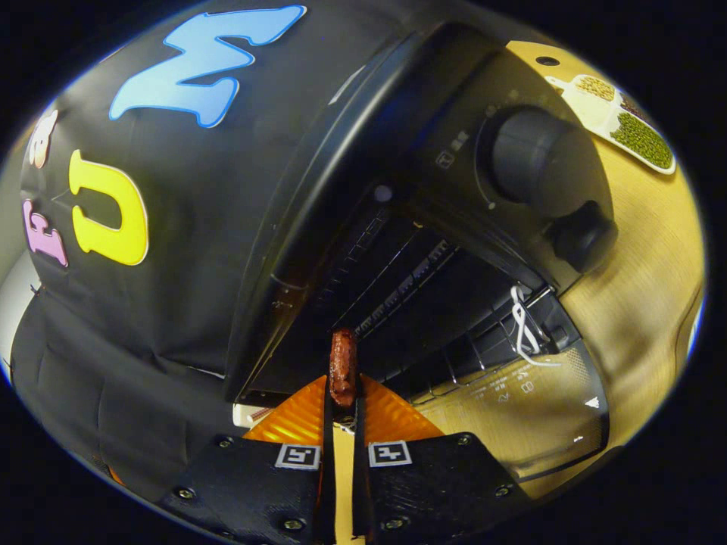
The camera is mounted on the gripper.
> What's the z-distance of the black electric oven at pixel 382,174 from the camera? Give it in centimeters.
5.9
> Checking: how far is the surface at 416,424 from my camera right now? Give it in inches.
3.2
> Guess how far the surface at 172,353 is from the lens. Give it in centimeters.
57.8
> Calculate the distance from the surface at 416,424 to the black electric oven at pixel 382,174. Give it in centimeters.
10.4
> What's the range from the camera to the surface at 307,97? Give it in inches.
10.5
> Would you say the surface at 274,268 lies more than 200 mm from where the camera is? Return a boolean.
False
